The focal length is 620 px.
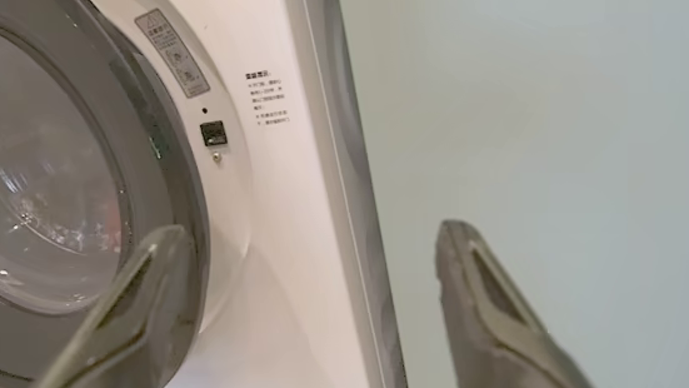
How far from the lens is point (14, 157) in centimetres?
60.9

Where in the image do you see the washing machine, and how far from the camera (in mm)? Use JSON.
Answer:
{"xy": [283, 293], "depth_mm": 595}

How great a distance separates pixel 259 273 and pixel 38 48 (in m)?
0.28

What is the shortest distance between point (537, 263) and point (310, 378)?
254 mm

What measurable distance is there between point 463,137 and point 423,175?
0.156 feet

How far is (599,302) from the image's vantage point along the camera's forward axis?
0.56m

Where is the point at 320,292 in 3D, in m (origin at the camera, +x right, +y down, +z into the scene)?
(-0.023, 0.091, 0.586)

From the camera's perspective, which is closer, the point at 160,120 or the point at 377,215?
the point at 160,120

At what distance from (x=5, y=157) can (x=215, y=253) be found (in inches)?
9.57

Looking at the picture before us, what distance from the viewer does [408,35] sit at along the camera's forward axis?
47.3 cm

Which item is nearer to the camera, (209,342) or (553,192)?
(553,192)

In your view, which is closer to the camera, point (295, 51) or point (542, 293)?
point (295, 51)

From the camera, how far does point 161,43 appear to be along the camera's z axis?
51.5 centimetres

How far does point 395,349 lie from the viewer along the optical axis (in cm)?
66.1

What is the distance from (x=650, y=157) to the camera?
0.49m

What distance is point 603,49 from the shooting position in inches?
18.19

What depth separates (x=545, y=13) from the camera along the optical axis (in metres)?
0.46

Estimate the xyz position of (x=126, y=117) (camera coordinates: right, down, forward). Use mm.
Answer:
(-180, -63, 493)
